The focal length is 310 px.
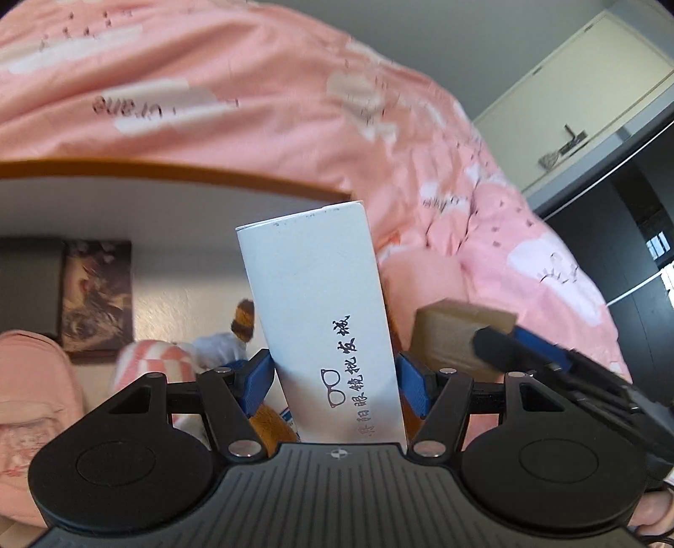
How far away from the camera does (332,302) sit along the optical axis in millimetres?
115

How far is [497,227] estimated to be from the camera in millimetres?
484

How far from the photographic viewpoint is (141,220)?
0.630 ft

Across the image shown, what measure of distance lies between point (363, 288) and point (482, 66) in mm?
2488

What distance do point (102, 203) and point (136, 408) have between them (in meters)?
0.156

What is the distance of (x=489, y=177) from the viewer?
85.0 centimetres

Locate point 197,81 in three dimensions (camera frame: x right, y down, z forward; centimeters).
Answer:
(-16.2, -23.2, 28.2)

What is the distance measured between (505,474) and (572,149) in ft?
7.523

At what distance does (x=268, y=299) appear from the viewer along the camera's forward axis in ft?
0.384

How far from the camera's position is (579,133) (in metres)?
1.446

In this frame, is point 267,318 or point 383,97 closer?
point 267,318

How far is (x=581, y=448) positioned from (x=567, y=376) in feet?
0.271

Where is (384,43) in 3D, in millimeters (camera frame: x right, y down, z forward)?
(291, -1504, 1550)

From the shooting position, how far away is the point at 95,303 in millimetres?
175

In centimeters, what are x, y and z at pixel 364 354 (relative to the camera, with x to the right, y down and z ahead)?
(1.0, 2.8, 12.0)

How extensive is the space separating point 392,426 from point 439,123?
3.385ft

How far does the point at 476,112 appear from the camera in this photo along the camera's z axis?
214.0 cm

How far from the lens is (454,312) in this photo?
0.569 feet

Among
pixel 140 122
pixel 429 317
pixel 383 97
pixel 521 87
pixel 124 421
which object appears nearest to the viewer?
pixel 124 421

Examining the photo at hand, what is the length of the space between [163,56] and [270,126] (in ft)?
0.560

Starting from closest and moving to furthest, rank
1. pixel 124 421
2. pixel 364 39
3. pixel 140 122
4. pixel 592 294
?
pixel 124 421, pixel 140 122, pixel 592 294, pixel 364 39

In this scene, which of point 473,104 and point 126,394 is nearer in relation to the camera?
point 126,394

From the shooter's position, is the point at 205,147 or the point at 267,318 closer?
the point at 267,318
